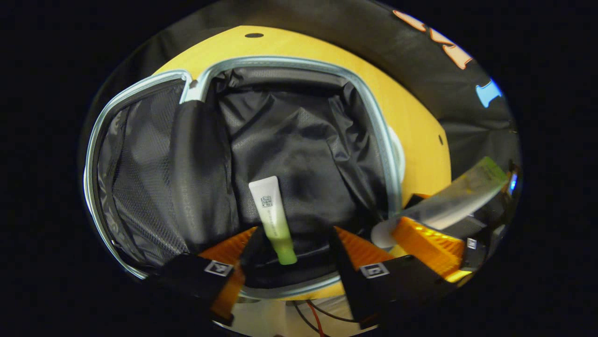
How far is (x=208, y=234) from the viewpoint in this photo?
0.321 feet

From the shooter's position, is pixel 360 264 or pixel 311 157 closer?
pixel 360 264

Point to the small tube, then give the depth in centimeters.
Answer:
[273, 217], 16.2 centimeters

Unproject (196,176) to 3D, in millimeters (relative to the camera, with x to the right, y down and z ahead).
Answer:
(-82, 5, 99)

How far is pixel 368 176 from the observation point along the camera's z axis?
20.0cm

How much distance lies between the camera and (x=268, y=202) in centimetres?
16.3

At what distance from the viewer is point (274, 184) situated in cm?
16.9

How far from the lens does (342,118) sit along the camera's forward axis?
0.223m

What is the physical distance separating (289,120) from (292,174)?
0.084 m

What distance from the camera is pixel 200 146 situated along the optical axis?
10.6 cm

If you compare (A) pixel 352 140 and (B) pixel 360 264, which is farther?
(A) pixel 352 140

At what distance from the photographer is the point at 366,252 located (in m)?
0.085

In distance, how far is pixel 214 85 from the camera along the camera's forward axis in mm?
128

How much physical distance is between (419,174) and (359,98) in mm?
322

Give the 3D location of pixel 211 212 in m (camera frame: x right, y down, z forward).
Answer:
(-0.074, 0.040, 0.107)

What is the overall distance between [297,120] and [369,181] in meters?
0.142

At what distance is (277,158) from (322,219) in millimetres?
113

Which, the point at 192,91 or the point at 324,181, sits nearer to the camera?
the point at 192,91
